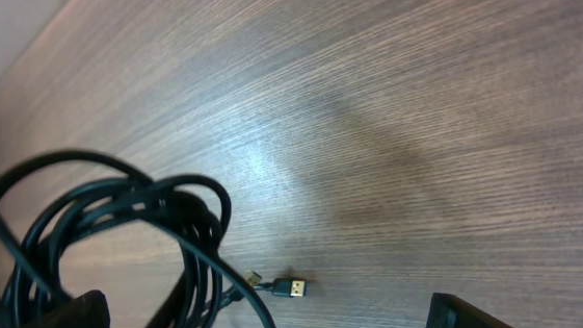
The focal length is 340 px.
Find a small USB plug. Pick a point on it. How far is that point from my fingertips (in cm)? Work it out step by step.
Where the fingertips would meet: pixel (272, 309), depth ~ 9.5 cm
Small USB plug: pixel (289, 286), depth ~ 28.9 cm
Forward = object depth - fingertip depth = 28.9 - 9.5 = 19.4 cm
Right of the fingertips ~ 1.4 cm
Down from the fingertips ~ 5.2 cm
Total distance = sqrt(forward**2 + right**2 + down**2) = sqrt(19.4**2 + 1.4**2 + 5.2**2) = 20.1 cm
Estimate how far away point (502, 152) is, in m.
0.199
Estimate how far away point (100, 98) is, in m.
0.449
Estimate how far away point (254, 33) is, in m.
0.296
